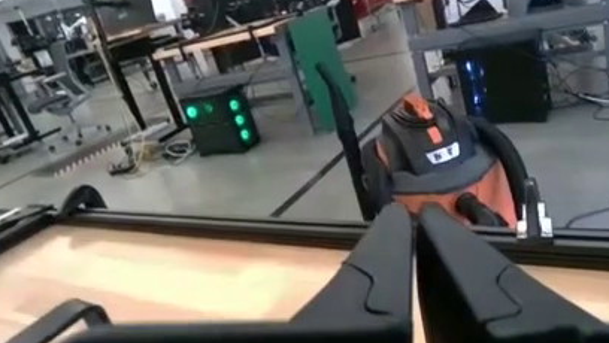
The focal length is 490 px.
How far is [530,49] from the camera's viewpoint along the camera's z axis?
2461 mm

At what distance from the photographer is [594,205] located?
67.91 inches

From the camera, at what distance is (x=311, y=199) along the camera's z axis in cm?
253.7

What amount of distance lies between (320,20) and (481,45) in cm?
114.1

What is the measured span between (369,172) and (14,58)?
13.633 feet

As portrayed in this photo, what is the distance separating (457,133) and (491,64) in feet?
4.459

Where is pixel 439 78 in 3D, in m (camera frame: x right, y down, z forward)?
(0.925, -0.636, 3.197)

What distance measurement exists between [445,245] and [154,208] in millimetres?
3134

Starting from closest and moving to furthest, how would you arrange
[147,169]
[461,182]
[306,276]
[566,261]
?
1. [566,261]
2. [306,276]
3. [461,182]
4. [147,169]

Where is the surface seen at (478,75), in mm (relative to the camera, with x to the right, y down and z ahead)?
(994, -549, 2646)

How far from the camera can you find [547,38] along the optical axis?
2834 mm

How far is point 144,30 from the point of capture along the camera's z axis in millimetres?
3170

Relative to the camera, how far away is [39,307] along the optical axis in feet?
1.739

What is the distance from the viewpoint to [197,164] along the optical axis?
141.87 inches

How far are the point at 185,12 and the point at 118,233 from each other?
9.648ft

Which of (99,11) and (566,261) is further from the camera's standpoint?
(99,11)

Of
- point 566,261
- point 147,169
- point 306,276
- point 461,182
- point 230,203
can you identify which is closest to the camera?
point 566,261

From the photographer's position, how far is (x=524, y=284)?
0.066 meters

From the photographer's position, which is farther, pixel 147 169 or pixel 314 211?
pixel 147 169

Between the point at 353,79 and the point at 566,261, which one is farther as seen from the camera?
the point at 353,79

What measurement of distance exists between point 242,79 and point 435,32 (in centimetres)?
143.7

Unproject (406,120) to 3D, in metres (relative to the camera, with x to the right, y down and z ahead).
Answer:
(0.321, -0.161, 1.482)

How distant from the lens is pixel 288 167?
303.3 centimetres
